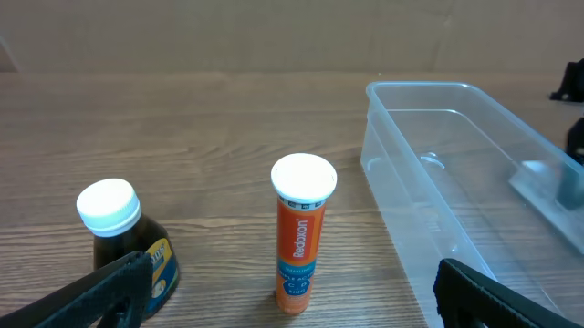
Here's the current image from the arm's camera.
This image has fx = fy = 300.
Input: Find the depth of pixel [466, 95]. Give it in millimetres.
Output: 334
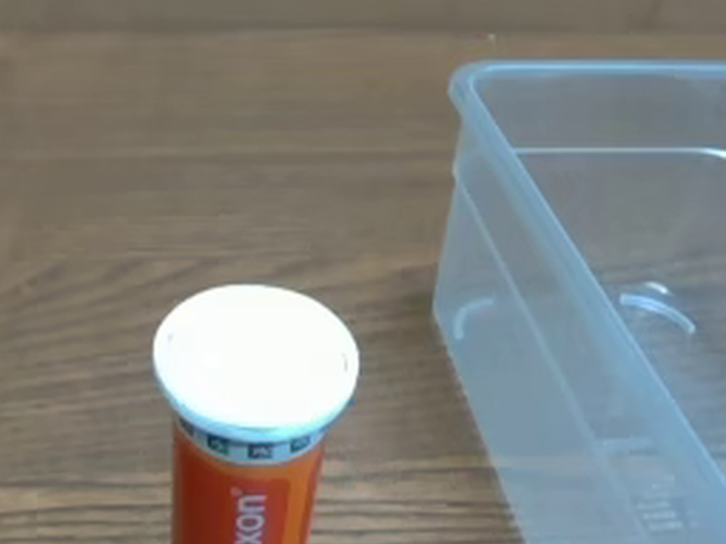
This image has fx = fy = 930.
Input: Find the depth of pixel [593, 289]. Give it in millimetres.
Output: 239
